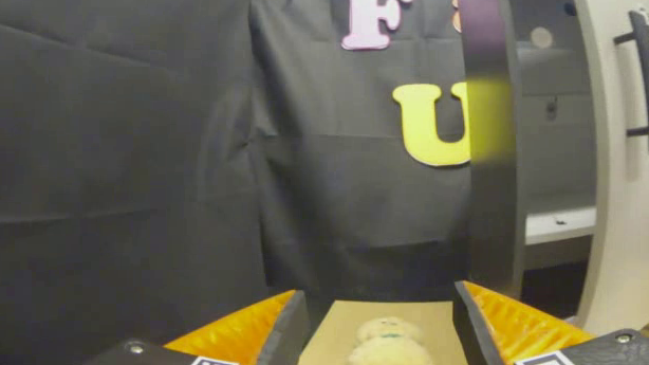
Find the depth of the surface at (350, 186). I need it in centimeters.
122.0 centimetres
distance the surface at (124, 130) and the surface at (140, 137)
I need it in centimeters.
6.4 centimetres
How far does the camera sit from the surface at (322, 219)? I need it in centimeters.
124.4 centimetres
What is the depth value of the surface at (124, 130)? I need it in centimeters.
84.4 centimetres
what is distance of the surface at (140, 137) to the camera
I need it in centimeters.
90.3 centimetres
